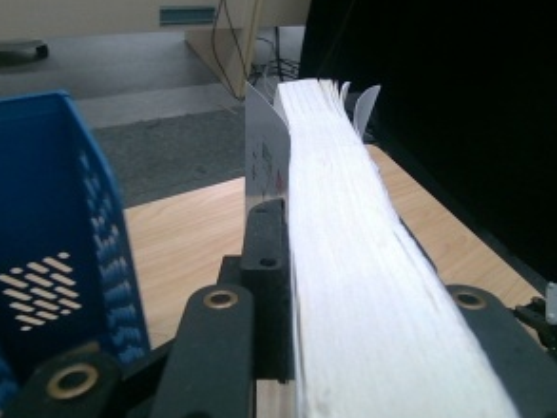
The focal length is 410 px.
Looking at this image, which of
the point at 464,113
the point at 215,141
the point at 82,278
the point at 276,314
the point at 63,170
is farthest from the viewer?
the point at 215,141

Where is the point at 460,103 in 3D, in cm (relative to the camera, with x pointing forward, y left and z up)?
(141.8, -62.9, 36.4)

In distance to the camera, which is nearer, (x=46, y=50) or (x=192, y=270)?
(x=192, y=270)

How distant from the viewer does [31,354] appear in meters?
0.371

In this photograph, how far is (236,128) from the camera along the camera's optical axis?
173.6cm

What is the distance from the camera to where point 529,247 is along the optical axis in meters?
1.280

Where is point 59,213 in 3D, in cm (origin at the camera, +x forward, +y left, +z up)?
(28.4, 15.1, -0.3)

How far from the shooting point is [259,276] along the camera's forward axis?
3.13 inches

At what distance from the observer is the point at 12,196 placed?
0.255 metres

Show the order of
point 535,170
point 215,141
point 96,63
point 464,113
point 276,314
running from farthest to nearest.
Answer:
1. point 96,63
2. point 215,141
3. point 464,113
4. point 535,170
5. point 276,314

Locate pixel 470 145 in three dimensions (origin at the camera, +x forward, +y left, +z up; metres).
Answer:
(1.409, -0.657, 0.218)

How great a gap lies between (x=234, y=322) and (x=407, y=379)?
2.8cm

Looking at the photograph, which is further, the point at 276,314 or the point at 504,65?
the point at 504,65

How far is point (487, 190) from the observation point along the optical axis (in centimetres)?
137.8

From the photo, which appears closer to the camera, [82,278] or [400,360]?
[400,360]

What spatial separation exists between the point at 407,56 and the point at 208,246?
1.366 m

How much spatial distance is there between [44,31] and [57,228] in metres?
1.289

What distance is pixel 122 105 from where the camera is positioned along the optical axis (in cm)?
167.8

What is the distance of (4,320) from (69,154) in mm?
165

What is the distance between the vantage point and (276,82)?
201.1 cm

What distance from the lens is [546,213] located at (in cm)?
121.3

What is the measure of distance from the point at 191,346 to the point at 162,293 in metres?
0.426

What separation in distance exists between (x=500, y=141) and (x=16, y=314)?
54.10 inches
